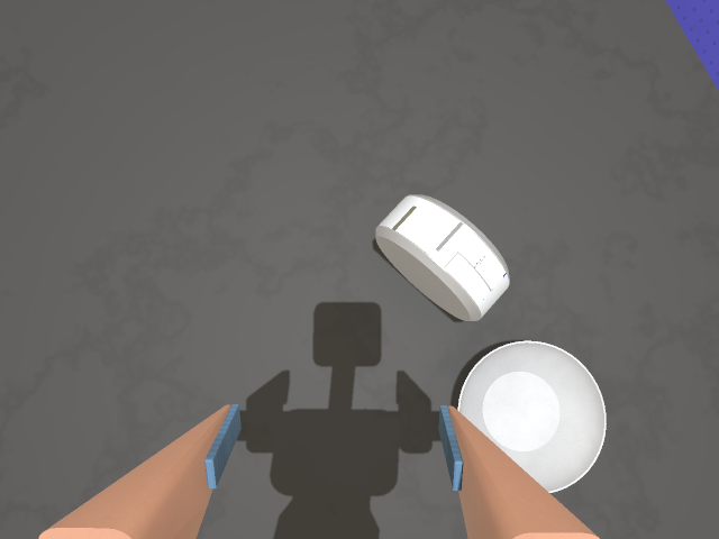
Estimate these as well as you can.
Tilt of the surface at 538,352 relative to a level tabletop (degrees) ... 47 degrees
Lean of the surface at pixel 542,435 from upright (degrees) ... 90 degrees
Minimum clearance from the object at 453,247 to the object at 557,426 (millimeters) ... 26 millimeters
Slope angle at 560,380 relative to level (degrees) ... 38 degrees
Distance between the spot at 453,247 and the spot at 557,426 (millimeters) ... 158 millimeters
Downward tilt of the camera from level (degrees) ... 82 degrees
